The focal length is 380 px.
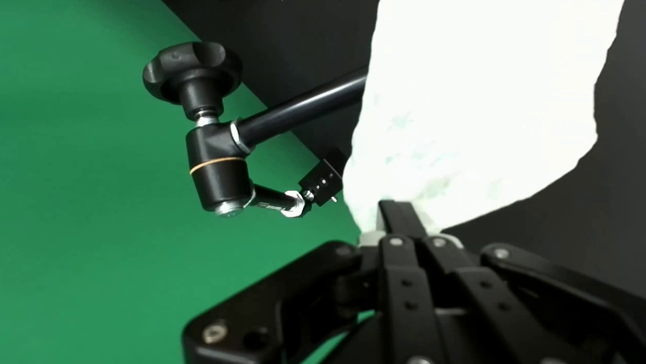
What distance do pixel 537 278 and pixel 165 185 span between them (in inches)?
22.29

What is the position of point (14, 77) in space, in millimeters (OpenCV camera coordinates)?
(-440, -149, 551)

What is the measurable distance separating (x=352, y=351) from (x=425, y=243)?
2.16 inches

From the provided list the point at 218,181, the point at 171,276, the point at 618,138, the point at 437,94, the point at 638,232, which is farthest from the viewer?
the point at 171,276

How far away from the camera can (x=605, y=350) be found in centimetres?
9.4

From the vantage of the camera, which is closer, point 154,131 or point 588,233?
point 588,233

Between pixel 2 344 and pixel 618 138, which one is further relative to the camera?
pixel 2 344

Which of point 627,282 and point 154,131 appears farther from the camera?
point 154,131

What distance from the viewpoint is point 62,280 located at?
454 mm

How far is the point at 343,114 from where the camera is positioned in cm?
47.3

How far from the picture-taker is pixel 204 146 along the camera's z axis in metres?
0.272

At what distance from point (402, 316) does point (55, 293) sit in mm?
495

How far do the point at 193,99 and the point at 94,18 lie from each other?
1.639ft

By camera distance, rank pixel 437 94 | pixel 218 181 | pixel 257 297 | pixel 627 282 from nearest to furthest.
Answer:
pixel 257 297
pixel 437 94
pixel 218 181
pixel 627 282

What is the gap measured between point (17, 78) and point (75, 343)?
38.5cm

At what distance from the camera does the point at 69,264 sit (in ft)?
1.530

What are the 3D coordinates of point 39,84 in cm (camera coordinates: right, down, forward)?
(-41.5, -14.3, 56.5)

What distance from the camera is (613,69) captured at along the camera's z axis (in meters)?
0.320

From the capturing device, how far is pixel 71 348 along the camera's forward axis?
424 mm

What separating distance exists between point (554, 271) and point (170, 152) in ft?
1.972

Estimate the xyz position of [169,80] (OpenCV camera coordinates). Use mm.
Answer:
(-111, -73, 277)

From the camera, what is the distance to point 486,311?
86 millimetres

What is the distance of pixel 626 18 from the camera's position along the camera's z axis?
29.9 cm
